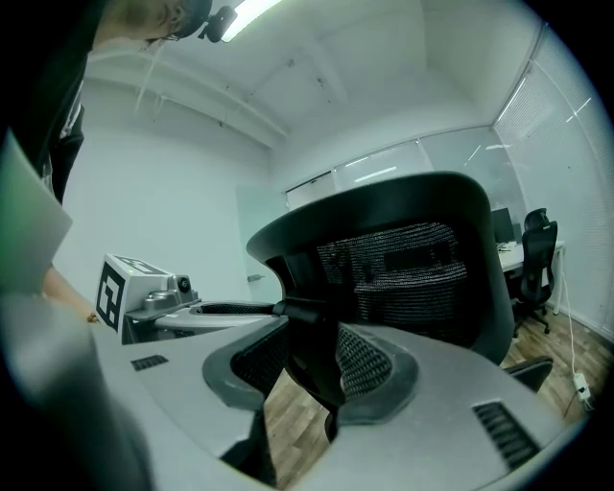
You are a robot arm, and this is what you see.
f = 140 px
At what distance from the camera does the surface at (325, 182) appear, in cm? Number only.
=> 216.4
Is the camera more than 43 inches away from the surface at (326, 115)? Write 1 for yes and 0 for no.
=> 1
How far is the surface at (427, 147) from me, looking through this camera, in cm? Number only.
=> 134.0
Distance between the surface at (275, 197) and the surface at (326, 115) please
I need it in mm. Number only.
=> 1703
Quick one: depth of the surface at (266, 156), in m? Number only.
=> 2.450
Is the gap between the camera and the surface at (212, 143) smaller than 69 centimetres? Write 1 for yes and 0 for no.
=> 0
